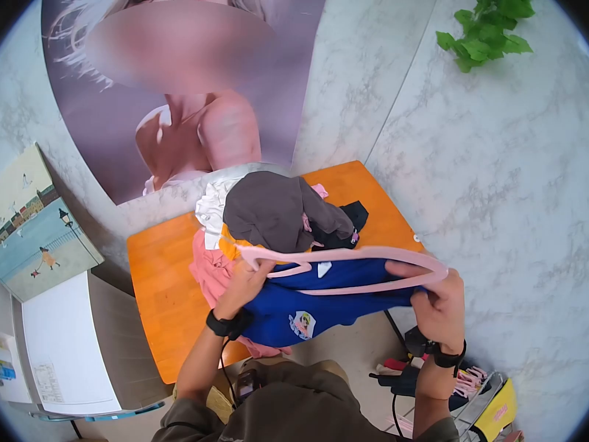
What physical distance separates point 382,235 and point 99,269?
1.331 metres

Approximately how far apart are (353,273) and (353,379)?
4.581 feet

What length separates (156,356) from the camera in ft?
1.779

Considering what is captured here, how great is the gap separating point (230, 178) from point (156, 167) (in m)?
0.287

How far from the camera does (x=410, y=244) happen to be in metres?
0.905

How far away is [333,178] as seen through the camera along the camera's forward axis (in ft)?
3.498

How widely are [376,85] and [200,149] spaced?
70.1cm

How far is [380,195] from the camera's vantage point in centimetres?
105.6

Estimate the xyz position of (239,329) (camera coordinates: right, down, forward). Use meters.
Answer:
(-0.107, 0.212, 0.397)

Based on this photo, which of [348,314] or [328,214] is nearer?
[348,314]

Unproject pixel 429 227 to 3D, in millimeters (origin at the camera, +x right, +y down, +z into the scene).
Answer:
(637, 26, 935)

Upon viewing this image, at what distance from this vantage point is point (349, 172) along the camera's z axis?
1.127m

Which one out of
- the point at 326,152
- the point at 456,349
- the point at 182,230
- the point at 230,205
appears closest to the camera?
the point at 456,349

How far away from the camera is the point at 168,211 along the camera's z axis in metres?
0.783

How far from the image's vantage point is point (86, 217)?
1.884 ft

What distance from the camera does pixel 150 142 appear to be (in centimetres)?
52.3

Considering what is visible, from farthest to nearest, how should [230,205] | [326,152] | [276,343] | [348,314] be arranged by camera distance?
1. [326,152]
2. [230,205]
3. [276,343]
4. [348,314]

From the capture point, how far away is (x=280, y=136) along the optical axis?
0.715m

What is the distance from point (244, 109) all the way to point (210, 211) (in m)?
0.370

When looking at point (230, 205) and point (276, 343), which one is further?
point (230, 205)

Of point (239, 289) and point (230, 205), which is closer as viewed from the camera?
point (239, 289)

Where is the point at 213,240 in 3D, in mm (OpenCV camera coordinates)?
(-275, 64, 731)

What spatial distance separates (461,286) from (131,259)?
944 mm
